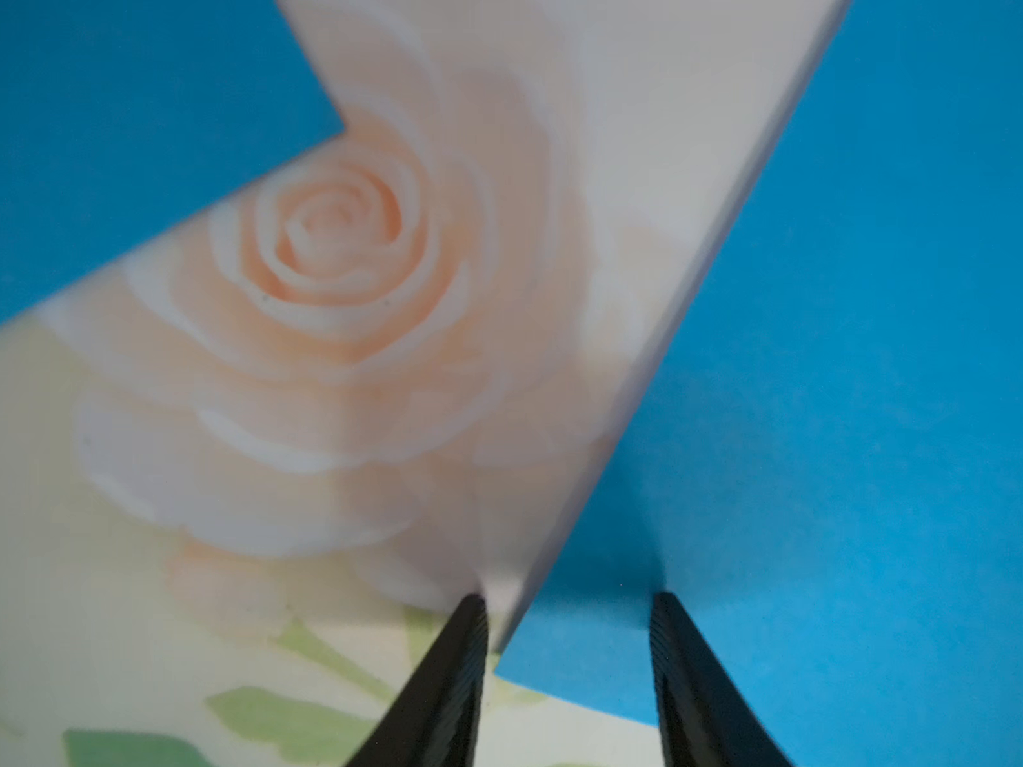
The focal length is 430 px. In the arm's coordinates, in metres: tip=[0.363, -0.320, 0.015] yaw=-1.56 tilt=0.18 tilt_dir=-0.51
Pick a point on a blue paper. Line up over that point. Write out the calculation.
Blue paper: pixel (907, 471)
Where the gripper would land: (574, 618)
Error right in the picture ≈ 0.070 m
Error up in the picture ≈ 0.031 m
Picture right, in the arm's axes = (cos(yaw), sin(yaw)) = (cos(-1.56), sin(-1.56)) = (0.011, -1.000)
Picture up, in the arm's axes = (-sin(yaw), cos(yaw)) = (1.000, 0.011)
Move = error right × picture right + error up × picture up = 0.070 × (0.011, -1.000) + 0.031 × (1.000, 0.011) = (0.032, -0.070) m
Goal = tip + move = (0.363, -0.320) + (0.032, -0.070) = (0.395, -0.390) m
Distance to move = √(0.032² + (-0.070)²) = 0.077 m
Already lined up (within 0.02 m)? 0.077 ≥ 0.02, so no
